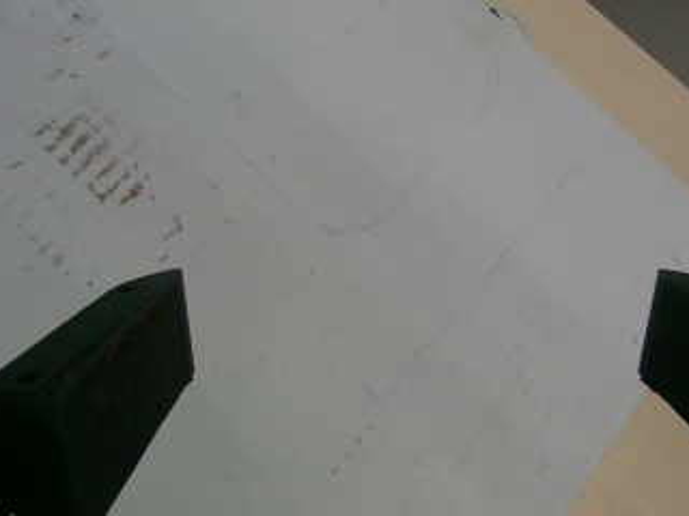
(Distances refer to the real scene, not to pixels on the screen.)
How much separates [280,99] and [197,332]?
0.505ft

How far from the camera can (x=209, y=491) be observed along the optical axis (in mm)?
251

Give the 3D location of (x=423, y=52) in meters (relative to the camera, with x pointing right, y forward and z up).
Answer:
(0.054, 0.320, 0.142)

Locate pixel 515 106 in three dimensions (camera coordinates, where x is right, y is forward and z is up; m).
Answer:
(0.119, 0.317, 0.105)

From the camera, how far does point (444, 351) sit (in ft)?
0.91

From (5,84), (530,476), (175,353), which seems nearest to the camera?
(175,353)

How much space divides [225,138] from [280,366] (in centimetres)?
14.4

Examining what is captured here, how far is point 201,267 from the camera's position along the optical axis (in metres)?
0.28

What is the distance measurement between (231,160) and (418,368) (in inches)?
6.69

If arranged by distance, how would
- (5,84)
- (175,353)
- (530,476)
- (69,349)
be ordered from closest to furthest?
1. (69,349)
2. (175,353)
3. (530,476)
4. (5,84)

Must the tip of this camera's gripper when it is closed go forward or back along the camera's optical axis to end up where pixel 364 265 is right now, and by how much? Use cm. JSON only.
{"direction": "forward", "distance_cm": 17.2}

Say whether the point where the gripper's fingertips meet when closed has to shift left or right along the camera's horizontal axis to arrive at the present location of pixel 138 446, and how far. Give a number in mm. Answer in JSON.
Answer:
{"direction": "left", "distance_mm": 48}

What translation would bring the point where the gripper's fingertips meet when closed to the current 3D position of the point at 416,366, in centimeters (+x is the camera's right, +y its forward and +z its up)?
(2.8, 16.2, -5.6)

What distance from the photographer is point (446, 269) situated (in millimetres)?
288

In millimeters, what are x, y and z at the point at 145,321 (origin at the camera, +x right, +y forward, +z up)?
(-33, 78, -10)

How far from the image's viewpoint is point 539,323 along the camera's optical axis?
285 mm

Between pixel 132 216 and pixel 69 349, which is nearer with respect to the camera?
pixel 69 349

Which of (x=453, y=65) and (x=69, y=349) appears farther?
(x=453, y=65)

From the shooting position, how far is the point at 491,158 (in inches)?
12.08

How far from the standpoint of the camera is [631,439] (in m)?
0.28

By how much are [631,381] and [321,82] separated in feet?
0.90

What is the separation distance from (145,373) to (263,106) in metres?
0.25

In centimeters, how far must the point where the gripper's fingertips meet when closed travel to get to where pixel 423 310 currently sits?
17.4

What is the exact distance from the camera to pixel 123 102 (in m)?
0.29

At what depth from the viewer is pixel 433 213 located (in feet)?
0.97

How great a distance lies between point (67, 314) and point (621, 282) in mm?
336

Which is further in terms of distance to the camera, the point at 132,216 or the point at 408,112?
the point at 408,112
